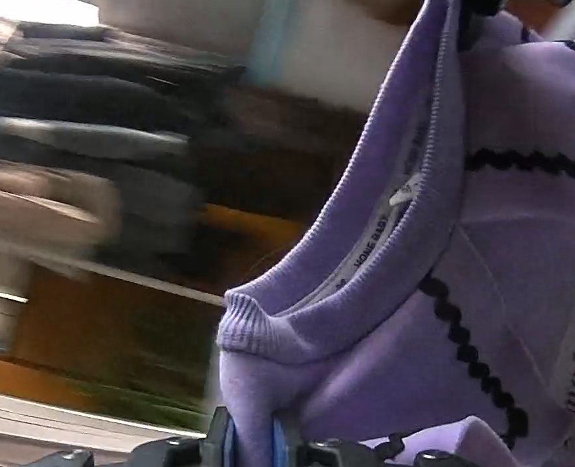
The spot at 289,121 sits 60.4 in from the camera.
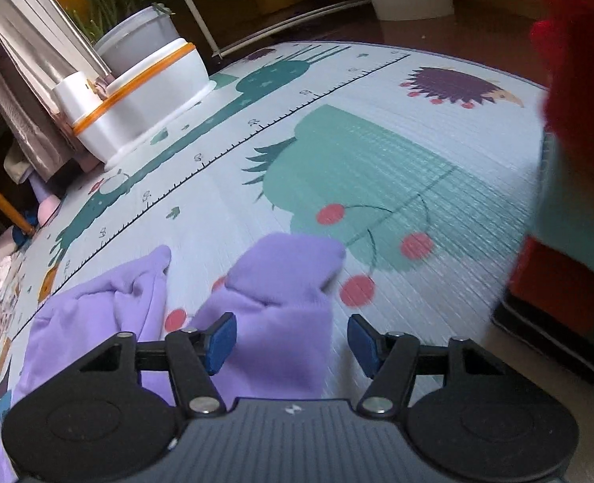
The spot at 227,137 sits 15.6 in from the camera.
